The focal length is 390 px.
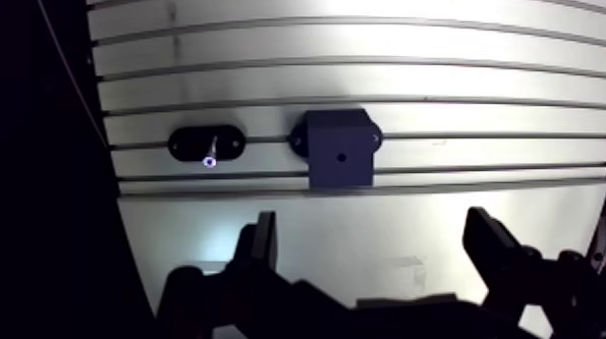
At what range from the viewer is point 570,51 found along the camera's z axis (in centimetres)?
44.4

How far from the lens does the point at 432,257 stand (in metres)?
0.568

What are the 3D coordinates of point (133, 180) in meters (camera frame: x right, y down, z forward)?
(-0.246, 0.016, 0.532)

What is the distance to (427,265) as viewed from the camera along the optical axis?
0.574 meters

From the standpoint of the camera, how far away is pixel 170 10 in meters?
0.435

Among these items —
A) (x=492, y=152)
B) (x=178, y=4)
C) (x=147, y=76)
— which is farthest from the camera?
(x=492, y=152)

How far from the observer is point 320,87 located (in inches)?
18.76

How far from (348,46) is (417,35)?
87 mm

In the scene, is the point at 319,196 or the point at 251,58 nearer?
the point at 251,58

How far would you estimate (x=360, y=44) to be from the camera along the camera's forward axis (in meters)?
0.454

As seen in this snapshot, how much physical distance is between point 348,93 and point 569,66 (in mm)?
333

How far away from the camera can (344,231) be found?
550 millimetres

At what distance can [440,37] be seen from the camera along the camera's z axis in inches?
17.59

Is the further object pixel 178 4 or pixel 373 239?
pixel 373 239

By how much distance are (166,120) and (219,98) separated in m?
0.080

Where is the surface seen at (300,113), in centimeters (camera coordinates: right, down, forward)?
(-0.3, -7.1, 49.2)

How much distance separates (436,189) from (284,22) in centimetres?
30.4

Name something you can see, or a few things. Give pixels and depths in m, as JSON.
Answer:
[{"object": "black oval holder", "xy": [184, 142], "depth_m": 0.491}, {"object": "dark rectangular block", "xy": [339, 131], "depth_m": 0.428}]
